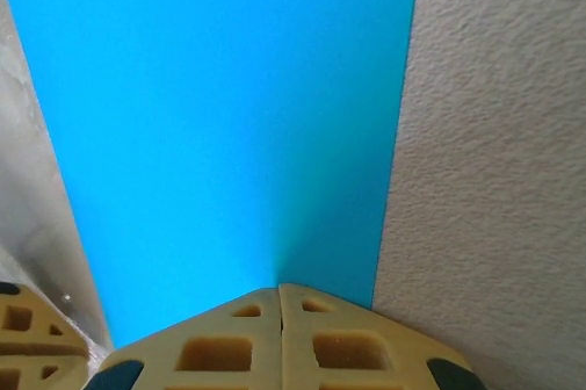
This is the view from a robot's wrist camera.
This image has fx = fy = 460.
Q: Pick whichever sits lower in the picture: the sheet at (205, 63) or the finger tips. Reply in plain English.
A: The finger tips are lower in the picture.
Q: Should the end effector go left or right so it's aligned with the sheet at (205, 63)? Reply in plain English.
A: Relative to my fingers, the sheet at (205, 63) is on my left.
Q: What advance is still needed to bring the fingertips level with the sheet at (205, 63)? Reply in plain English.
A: The forward offset of the sheet at (205, 63) from the gripper's fingertips along the tool axis is 6mm.
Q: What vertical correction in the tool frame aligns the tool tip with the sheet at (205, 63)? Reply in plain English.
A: Seen from the wrist camera, the sheet at (205, 63) sits off the gripper axis vertically, at 50mm up.
